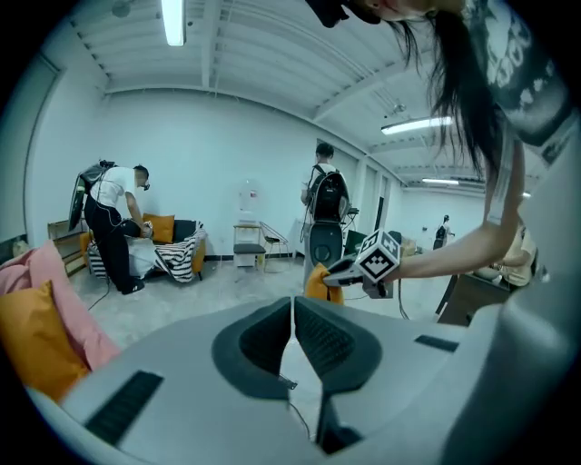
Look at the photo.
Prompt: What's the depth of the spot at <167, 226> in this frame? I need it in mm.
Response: 1438 mm.

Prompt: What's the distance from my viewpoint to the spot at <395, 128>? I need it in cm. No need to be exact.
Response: 155 cm.

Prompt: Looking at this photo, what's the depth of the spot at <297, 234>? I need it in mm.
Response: 2561 mm.

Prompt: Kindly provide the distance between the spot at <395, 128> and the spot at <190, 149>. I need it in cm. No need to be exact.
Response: 315 cm.

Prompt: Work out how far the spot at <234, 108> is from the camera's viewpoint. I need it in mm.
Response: 1641 mm.

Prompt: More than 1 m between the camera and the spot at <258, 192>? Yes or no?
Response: Yes.

